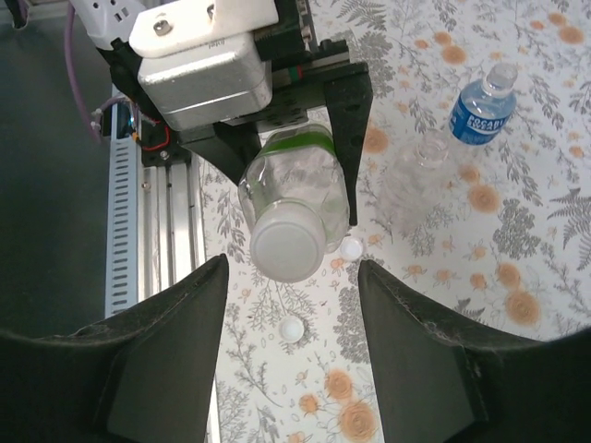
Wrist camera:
Q: Reading the photo row by row from the top, which of the cap located at (x=288, y=242) or the blue bottle located at (x=485, y=105) would you reach first?
A: The blue bottle
Q: A laser rangefinder at the camera fires one pulse that strikes both the cap located at (x=288, y=242) and the blue bottle located at (x=485, y=105). Does the reflection off the cap located at (x=288, y=242) come back later?
A: No
Q: If this image were projected onto a thin translucent screen, which side of the blue bottle located at (x=485, y=105) would the cap located at (x=288, y=242) seem to be on, right or left, to someone standing behind the screen?
A: Right
Q: From the camera's own point of view, is the blue bottle located at (x=485, y=105) toward its left or right?
A: Right
Q: With depth measured from the camera, does `depth(the blue bottle located at (x=485, y=105)) > depth(the cap located at (x=288, y=242))` hold?
A: Yes
Q: Scanning upward from the bottom edge of the image, which of the cap located at (x=288, y=242) or the blue bottle located at (x=485, y=105) do you hit last?
A: The blue bottle
